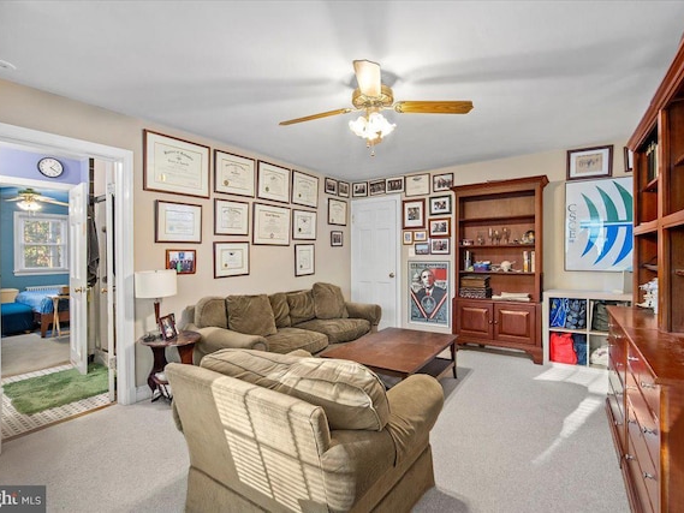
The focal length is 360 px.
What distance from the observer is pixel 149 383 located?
3130mm

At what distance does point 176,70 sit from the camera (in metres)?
2.33

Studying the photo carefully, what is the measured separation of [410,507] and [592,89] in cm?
301

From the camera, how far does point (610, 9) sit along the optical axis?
1.74 m

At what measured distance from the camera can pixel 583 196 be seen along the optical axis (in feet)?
13.3

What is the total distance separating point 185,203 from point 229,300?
106 cm

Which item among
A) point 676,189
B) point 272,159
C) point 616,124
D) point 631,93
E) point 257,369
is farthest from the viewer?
point 272,159

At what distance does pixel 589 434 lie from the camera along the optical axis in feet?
8.13

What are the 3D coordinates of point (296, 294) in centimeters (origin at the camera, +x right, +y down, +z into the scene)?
(-58, 49, 451)

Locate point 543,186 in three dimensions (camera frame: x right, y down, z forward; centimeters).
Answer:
(241, -83, 420)

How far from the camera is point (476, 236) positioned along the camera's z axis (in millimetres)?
4862

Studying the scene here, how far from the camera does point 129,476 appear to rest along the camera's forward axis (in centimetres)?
208

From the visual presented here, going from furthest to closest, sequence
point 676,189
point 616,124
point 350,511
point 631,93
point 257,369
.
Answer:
point 616,124
point 631,93
point 676,189
point 257,369
point 350,511

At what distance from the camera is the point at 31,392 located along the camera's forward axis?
3348mm

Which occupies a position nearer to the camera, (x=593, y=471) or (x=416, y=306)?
(x=593, y=471)

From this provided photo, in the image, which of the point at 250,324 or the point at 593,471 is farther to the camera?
the point at 250,324

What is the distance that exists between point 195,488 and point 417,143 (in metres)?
3.57

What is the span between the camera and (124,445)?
243 cm

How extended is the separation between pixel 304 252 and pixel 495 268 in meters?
2.58

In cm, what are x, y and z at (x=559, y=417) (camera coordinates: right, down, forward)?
(170, 126, 274)

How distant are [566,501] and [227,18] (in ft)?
9.96

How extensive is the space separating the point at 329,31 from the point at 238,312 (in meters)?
2.67

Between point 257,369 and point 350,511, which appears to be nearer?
point 350,511
